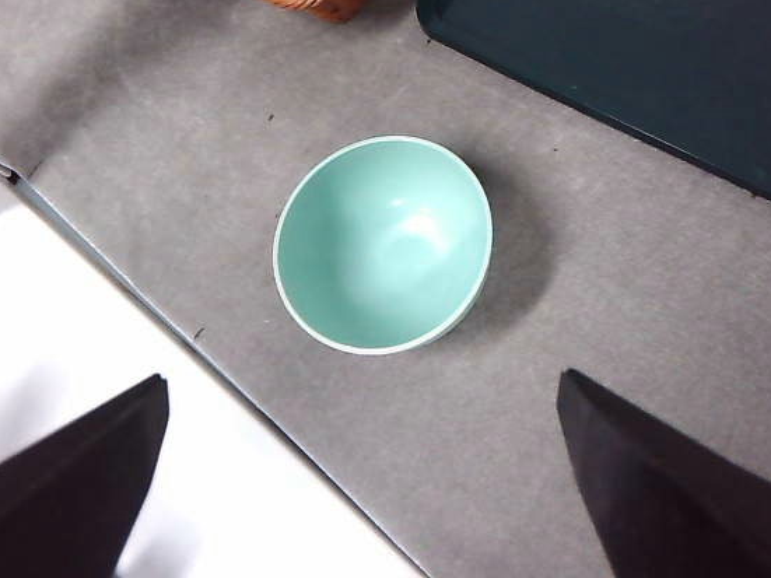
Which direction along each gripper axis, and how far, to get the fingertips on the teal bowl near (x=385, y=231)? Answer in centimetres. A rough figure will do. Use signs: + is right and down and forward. (1, 6, 26)
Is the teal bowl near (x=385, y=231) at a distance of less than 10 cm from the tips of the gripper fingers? no
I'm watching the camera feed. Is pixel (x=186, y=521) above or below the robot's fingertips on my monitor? below
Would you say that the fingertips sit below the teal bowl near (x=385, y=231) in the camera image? yes
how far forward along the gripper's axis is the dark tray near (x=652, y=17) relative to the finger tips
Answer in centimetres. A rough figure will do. 29
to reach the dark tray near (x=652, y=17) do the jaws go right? yes
